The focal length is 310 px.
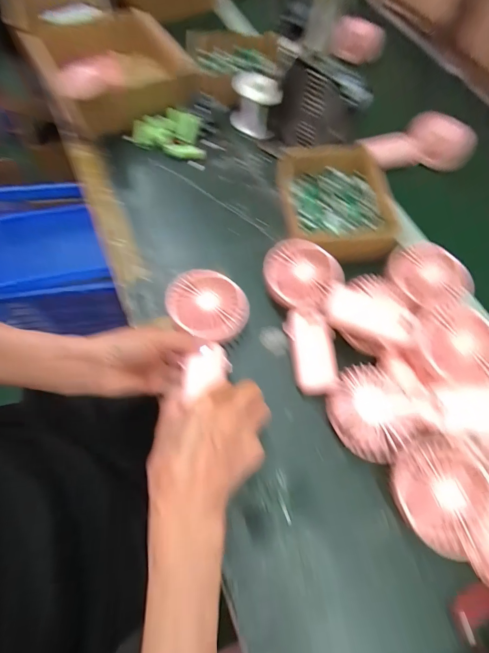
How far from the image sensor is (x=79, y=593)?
36.4 centimetres

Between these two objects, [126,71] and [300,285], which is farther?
[126,71]

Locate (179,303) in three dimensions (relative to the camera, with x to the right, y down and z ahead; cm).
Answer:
(-7.5, -2.7, 36.2)

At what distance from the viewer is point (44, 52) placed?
1.753 ft

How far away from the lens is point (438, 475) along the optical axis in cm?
30.9

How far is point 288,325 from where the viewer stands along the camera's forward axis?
1.276 ft

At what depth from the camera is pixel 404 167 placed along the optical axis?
20.72 inches

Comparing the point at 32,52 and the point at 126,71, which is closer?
the point at 32,52

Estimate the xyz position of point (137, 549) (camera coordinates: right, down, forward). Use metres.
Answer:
(-0.135, 0.283, 0.398)

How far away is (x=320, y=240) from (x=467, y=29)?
0.744 meters

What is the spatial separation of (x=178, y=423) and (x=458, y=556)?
287 mm

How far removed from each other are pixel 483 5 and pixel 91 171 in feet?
2.934

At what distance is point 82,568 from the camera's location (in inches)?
14.76

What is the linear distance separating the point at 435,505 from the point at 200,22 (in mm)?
977

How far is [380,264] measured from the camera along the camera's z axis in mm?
425

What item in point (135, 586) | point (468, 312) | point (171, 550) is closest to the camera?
point (171, 550)

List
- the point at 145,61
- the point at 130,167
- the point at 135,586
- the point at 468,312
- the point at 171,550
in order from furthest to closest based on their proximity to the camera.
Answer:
the point at 145,61, the point at 130,167, the point at 135,586, the point at 468,312, the point at 171,550

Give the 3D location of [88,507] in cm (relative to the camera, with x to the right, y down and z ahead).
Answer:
(-19.8, 23.0, 39.8)

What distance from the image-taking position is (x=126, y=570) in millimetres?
387

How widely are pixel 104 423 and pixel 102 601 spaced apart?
0.654ft

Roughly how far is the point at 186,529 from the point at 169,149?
53.1cm

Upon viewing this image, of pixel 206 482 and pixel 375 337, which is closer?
pixel 206 482

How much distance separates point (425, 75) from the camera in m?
0.631
